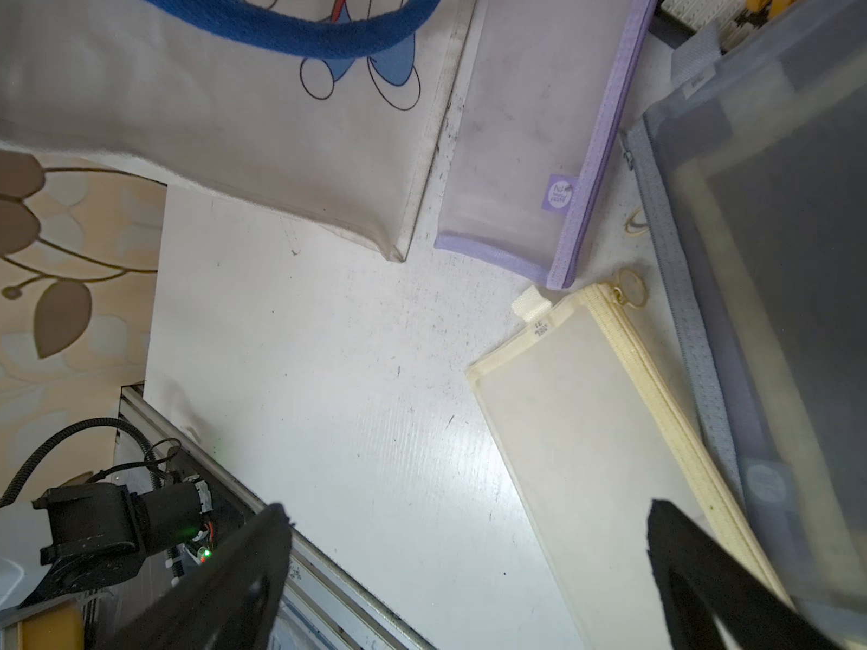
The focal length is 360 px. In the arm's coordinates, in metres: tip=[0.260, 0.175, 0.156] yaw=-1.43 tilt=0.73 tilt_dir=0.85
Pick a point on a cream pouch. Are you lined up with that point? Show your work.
Cream pouch: pixel (581, 427)
Going straight down, the gripper lands at: (585, 423)
Error right in the image ≈ -0.003 m
Error up in the image ≈ -0.003 m
Image right, in the arm's axes = (cos(yaw), sin(yaw)) = (cos(-1.43), sin(-1.43)) = (0.140, -0.990)
Image up, in the arm's axes = (-sin(yaw), cos(yaw)) = (0.990, 0.140)
Move = error right · image right + error up · image up = -0.003 · (0.140, -0.990) + (-0.003) · (0.990, 0.140) = (-0.003, 0.003) m
Target = tip + move = (0.260, 0.175) + (-0.003, 0.003) = (0.257, 0.178) m
Distance to move = √((-0.003)² + 0.003²) = 0.004 m
Lined up (within 0.02 m)? 0.004 < 0.02, so yes
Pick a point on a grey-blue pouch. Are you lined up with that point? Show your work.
Grey-blue pouch: pixel (832, 281)
Going straight down, the gripper lands at: (585, 423)
Error right in the image ≈ 0.102 m
Error up in the image ≈ 0.067 m
Image right, in the arm's axes = (cos(yaw), sin(yaw)) = (cos(-1.43), sin(-1.43)) = (0.140, -0.990)
Image up, in the arm's axes = (-sin(yaw), cos(yaw)) = (0.990, 0.140)
Move = error right · image right + error up · image up = 0.102 · (0.140, -0.990) + 0.067 · (0.990, 0.140) = (0.081, -0.092) m
Target = tip + move = (0.260, 0.175) + (0.081, -0.092) = (0.341, 0.083) m
Distance to move = √(0.081² + (-0.092)²) = 0.123 m
Lined up (within 0.02 m)? 0.123 ≥ 0.02, so no
